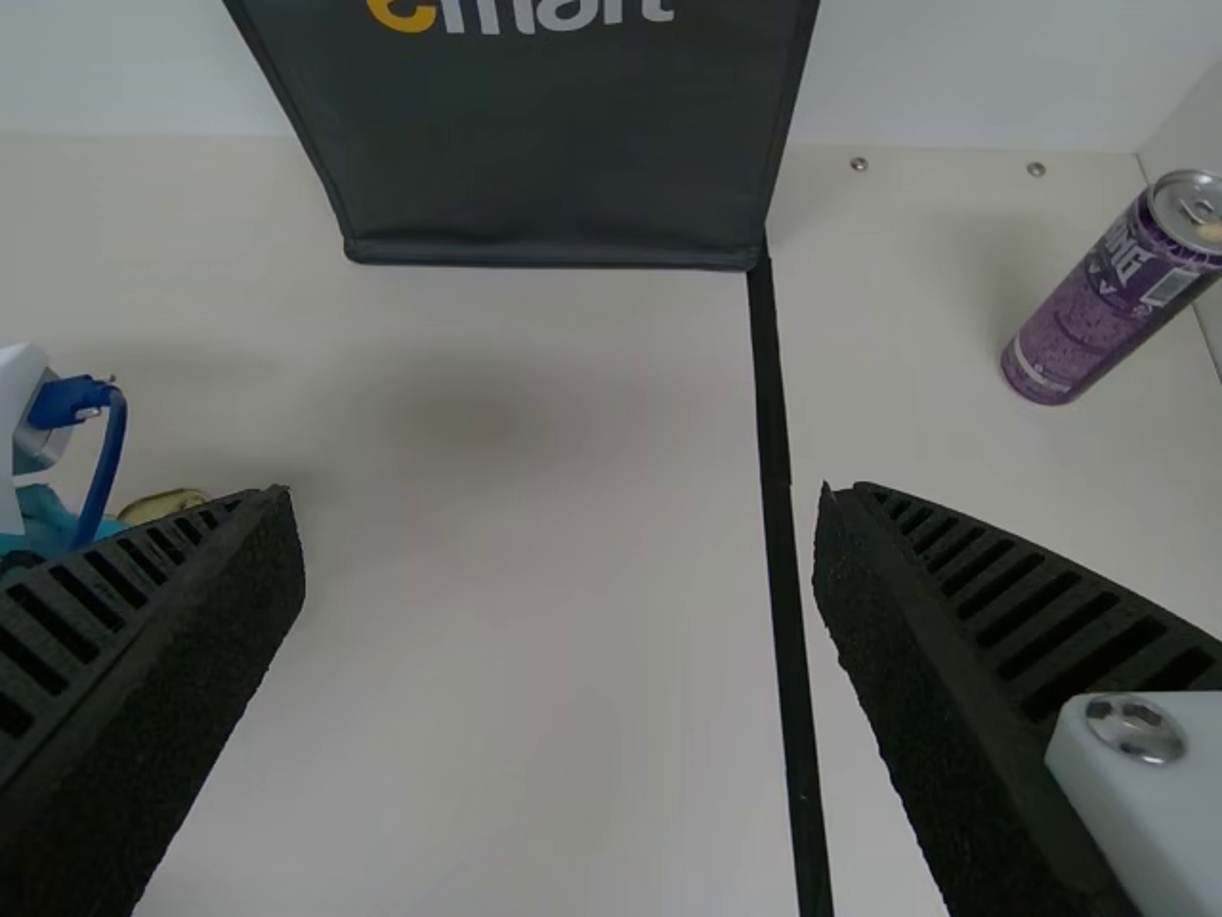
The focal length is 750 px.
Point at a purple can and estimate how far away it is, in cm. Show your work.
Pixel: (1119, 287)
Edges: (1088, 252), (1162, 327)
Size in the image = sqrt((1162 - 1088)^2 + (327 - 252)^2) = 105 px
Real size ≈ 5.7 cm
Depth = focal length * real size / size in the image = 750 * 5.7 / 105 = 40.7 cm
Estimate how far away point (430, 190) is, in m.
0.488
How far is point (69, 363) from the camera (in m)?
0.503
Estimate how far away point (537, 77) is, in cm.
41.2
